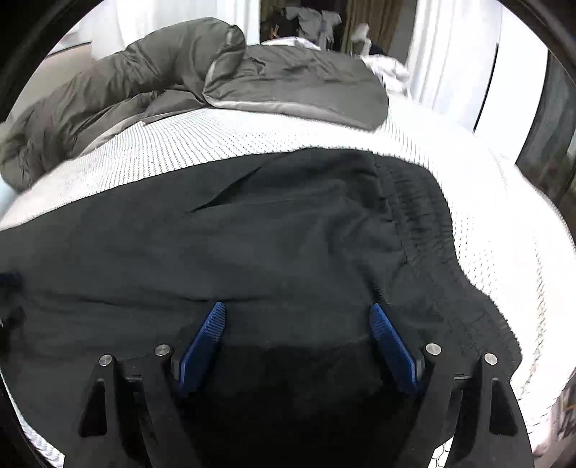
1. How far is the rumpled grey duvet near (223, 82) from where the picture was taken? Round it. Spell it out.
fifty-two centimetres
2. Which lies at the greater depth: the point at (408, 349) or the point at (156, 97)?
the point at (156, 97)
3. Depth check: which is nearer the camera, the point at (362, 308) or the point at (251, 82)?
the point at (362, 308)
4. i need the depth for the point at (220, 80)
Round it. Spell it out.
fifty-one centimetres
